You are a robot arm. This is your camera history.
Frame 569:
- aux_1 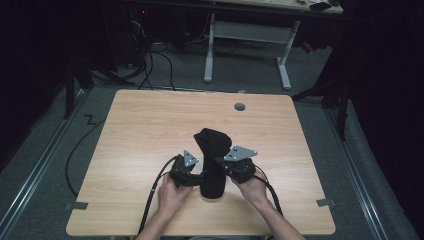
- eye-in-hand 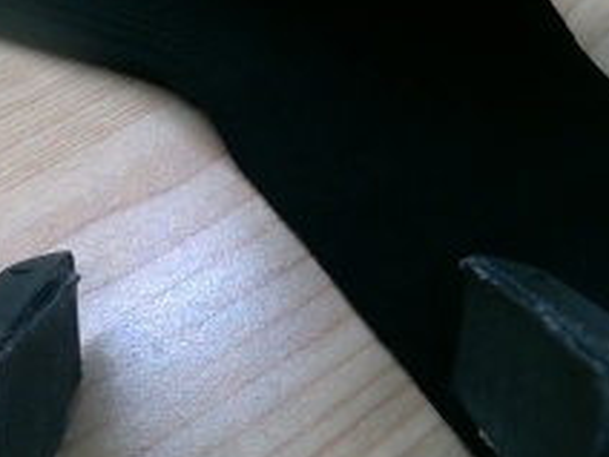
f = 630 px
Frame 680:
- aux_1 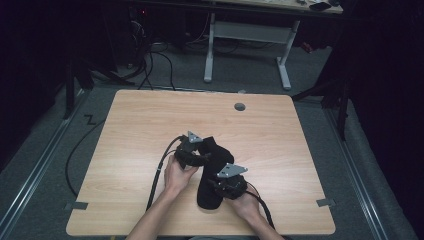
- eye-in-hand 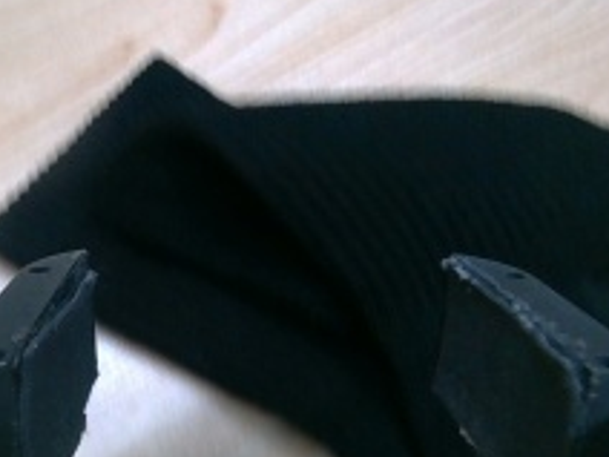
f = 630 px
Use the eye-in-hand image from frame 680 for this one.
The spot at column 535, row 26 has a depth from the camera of 22.6 centimetres.
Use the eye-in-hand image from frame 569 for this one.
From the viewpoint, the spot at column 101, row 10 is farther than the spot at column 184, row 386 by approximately 4.1 centimetres.
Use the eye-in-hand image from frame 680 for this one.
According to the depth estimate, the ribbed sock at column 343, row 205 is 13.5 centimetres from the camera.
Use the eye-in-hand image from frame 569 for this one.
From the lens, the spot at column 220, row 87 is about 13.6 centimetres away.
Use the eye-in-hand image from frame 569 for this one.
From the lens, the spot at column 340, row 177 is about 11.8 centimetres away.
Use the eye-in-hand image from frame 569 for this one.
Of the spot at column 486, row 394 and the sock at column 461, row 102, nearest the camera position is the spot at column 486, row 394.
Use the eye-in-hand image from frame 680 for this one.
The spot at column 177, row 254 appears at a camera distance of 14.6 centimetres.
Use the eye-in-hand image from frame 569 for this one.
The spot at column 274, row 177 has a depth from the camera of 12.8 centimetres.
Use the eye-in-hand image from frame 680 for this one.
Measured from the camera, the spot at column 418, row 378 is 13.0 centimetres away.
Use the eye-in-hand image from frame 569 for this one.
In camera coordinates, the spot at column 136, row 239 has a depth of 11.6 centimetres.
